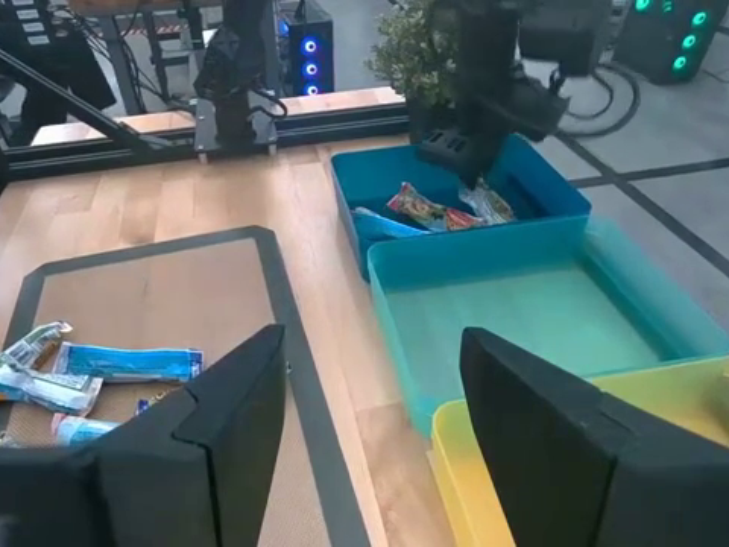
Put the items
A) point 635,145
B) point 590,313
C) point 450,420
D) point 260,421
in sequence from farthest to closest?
point 635,145, point 590,313, point 450,420, point 260,421

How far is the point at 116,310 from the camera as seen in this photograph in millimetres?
499

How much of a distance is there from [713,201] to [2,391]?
250.5 cm

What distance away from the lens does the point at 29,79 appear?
0.612 m

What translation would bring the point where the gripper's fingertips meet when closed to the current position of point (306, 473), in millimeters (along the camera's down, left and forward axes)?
(138, 47, 269)

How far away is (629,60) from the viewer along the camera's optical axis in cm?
328.8

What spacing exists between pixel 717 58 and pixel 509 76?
357.9 centimetres

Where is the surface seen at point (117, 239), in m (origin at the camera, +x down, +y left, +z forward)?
(-0.043, 0.310, 0.589)

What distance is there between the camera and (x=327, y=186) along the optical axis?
2.248ft

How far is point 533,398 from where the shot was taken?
7.6 cm

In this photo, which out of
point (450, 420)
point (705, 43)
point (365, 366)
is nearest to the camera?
point (450, 420)

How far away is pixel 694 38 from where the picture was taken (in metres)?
2.993

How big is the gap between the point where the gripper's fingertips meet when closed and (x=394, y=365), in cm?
34.7

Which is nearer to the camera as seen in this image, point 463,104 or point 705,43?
point 463,104

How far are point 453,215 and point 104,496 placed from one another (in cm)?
55.5

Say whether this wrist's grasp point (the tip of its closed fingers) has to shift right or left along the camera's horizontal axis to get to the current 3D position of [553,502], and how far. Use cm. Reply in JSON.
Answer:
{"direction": "right", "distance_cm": 2.5}

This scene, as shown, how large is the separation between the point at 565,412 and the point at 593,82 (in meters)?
3.569

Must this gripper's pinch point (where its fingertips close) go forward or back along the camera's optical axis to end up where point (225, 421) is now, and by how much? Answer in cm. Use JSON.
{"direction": "back", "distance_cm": 4.6}

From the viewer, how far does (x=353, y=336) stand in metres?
0.485

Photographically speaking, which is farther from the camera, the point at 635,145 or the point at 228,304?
the point at 635,145

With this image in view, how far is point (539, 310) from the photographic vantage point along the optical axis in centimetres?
51.1

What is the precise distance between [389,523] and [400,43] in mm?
559

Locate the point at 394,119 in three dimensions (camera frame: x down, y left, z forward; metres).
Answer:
(-0.251, -0.047, 0.800)

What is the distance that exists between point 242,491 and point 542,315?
478mm

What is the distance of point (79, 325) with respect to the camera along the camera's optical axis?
482 mm

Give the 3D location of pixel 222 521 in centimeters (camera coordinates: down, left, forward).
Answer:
(3.3, 1.9, 6.5)
